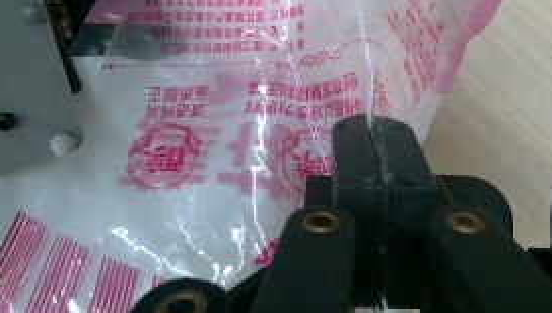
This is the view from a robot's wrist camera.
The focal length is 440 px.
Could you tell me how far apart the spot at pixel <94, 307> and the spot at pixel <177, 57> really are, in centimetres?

7.1 cm

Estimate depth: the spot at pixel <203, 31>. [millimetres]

138 mm

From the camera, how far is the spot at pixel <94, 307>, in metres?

0.117 m

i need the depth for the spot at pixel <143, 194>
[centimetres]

12.6 cm

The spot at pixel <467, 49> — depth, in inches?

10.1 in

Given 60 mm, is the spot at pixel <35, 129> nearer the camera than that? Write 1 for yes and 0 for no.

0

